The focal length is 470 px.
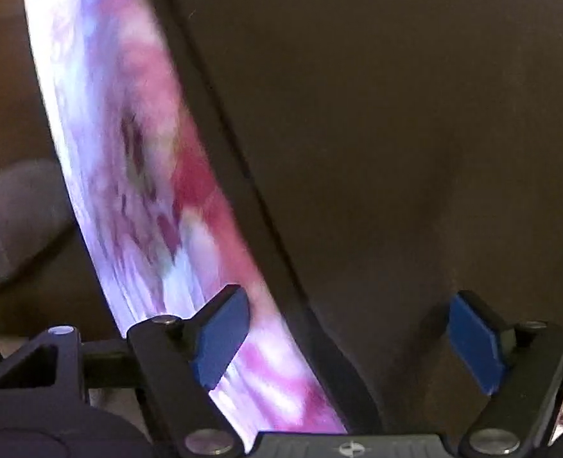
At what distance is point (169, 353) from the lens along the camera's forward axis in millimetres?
86

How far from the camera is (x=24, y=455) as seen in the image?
54 millimetres

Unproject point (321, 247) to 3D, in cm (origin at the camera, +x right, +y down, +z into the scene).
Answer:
(1.4, 0.7, 17.1)

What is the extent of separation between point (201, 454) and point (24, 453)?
0.084ft

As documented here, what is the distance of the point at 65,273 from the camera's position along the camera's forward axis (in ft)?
1.985

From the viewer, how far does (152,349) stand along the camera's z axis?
8.7 centimetres

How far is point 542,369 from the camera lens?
7.3 centimetres

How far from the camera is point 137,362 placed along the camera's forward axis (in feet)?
0.283

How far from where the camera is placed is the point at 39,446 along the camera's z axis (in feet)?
0.186

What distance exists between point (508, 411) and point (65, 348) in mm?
78

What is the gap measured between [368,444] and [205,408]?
2.5 centimetres

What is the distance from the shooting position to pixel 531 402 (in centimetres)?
6.4

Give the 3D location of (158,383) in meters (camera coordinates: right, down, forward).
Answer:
(-0.021, 0.026, 0.076)

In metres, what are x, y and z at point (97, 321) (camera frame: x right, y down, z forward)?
(-0.249, 0.124, 0.604)

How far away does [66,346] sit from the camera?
8.4 centimetres
